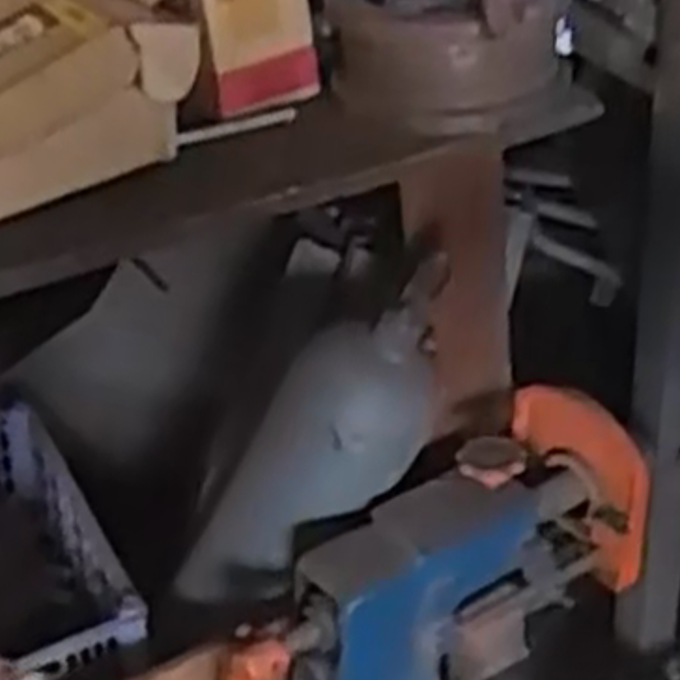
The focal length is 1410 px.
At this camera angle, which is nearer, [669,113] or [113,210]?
[113,210]

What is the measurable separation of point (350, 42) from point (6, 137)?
0.319m

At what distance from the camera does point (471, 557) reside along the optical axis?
132.4 cm

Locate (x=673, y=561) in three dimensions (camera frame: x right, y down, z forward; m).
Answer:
(0.372, 0.246, 1.547)

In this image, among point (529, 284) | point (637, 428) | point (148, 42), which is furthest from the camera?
point (529, 284)

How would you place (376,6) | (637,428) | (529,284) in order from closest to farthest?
(376,6) < (637,428) < (529,284)

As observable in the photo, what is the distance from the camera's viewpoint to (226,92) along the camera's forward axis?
4.327 feet

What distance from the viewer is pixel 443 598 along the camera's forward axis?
1.342 meters

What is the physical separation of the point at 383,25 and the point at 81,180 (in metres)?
0.304

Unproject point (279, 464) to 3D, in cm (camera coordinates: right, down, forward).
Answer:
(-6.0, 12.2, 138.2)

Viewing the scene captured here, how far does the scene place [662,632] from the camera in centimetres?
163.2

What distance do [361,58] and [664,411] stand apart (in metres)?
0.483

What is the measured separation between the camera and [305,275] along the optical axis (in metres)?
1.593

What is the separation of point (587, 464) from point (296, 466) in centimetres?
29.9

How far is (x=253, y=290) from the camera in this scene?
1.656m

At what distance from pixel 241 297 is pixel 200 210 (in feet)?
1.663

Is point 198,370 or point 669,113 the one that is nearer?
point 669,113

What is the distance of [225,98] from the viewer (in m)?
1.325

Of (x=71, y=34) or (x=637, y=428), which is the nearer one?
(x=71, y=34)

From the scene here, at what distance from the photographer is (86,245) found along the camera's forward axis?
3.859 ft

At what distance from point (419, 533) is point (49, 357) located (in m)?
0.729

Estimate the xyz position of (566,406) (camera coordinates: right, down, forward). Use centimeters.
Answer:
(23.7, 6.9, 146.6)

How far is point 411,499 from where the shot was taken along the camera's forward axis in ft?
4.436
